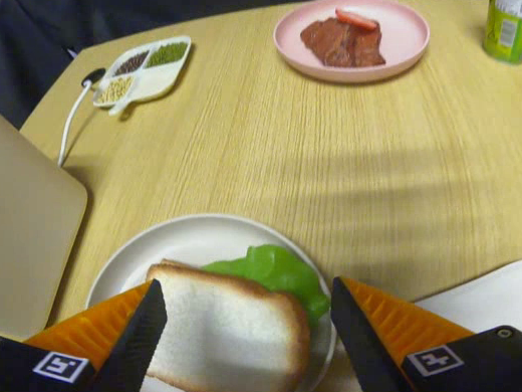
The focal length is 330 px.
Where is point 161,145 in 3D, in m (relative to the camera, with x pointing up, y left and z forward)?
(0.067, 0.118, 0.373)

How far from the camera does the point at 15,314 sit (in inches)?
8.76

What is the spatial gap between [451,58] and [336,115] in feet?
0.593

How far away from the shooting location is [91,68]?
57.0 cm

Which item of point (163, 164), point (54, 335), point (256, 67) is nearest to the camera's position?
point (54, 335)

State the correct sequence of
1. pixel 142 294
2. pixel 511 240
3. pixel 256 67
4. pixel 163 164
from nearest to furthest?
pixel 142 294
pixel 511 240
pixel 163 164
pixel 256 67

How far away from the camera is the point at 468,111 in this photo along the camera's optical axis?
279mm

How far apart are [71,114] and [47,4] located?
62.4 centimetres

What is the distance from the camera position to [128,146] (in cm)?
38.8

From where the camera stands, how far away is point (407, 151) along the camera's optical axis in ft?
0.923

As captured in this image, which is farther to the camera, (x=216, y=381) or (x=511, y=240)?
(x=511, y=240)

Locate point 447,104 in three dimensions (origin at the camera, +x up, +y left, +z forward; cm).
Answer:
(10.3, -19.6, 29.2)

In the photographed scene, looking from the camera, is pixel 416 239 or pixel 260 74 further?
pixel 260 74

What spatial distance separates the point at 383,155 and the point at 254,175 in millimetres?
125

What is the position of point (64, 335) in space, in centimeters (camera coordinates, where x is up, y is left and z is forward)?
(-6.2, 7.0, 9.5)

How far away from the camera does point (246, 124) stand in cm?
35.4

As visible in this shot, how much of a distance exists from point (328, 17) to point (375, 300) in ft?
1.335

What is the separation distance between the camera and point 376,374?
3.50 inches

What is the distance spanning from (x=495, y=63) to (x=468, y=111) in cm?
11.2

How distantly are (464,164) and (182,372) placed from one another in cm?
29.6

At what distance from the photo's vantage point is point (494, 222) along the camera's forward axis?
224 millimetres

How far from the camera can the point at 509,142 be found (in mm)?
248

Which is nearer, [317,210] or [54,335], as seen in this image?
[54,335]
